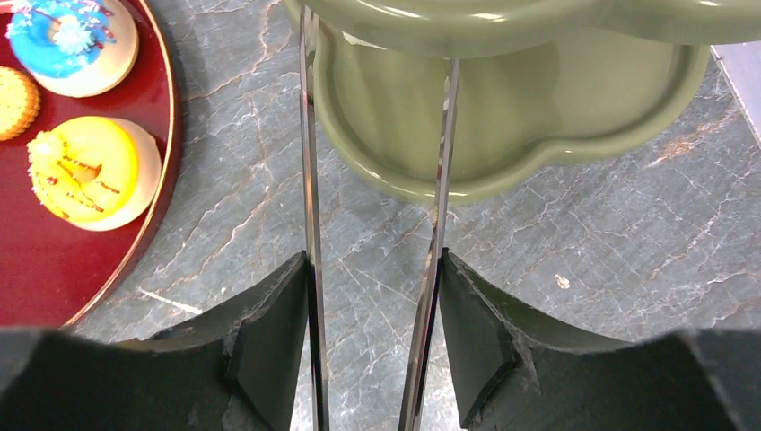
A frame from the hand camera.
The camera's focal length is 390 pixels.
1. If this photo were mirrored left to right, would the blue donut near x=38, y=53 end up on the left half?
no
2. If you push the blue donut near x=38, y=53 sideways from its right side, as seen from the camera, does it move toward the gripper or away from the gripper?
away from the gripper
